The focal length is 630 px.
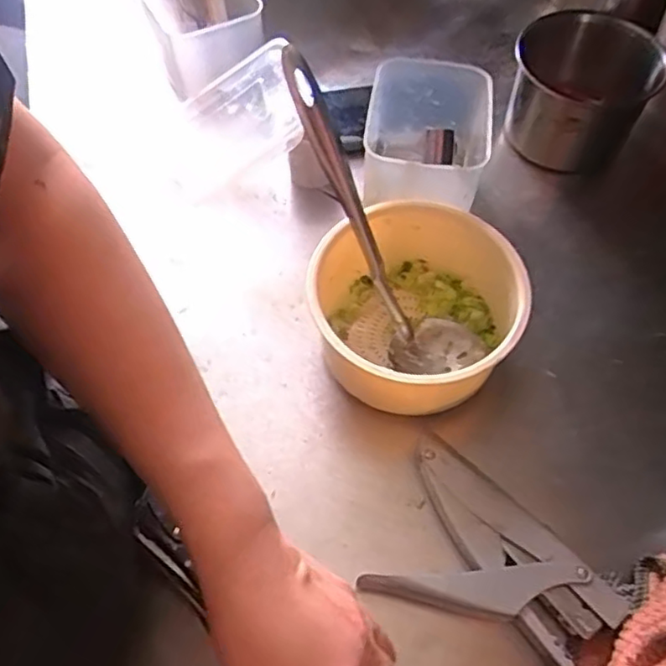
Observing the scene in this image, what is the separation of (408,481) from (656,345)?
21.4 centimetres

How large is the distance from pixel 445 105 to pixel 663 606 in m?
0.398

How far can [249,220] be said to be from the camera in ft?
1.784

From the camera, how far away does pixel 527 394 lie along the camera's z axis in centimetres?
45.0

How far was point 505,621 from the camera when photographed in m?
0.372

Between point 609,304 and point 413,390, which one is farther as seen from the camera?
point 609,304

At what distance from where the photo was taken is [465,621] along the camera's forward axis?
37.6 cm

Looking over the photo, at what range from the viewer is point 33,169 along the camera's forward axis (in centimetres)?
28.0

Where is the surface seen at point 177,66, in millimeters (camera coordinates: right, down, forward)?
(-140, -239, 569)

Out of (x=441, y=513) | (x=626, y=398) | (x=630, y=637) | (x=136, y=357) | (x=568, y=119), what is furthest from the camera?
(x=568, y=119)

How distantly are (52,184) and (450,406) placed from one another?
27.7 centimetres

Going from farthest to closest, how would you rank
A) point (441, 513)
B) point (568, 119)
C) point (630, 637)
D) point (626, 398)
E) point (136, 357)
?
point (568, 119) > point (626, 398) > point (441, 513) > point (630, 637) > point (136, 357)

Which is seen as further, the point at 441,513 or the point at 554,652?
the point at 441,513

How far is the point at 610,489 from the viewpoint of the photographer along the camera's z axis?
42.5 cm

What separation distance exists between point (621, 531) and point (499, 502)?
91mm

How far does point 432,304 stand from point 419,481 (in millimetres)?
140

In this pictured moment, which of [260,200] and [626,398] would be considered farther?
[260,200]

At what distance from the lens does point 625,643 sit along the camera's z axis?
34.1 centimetres

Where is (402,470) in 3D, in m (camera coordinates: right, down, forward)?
(0.046, 0.092, 0.423)

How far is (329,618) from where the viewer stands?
0.306 metres

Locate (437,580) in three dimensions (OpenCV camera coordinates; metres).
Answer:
(0.061, 0.145, 0.370)

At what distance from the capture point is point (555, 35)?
1.908ft

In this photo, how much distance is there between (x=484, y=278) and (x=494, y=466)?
135mm
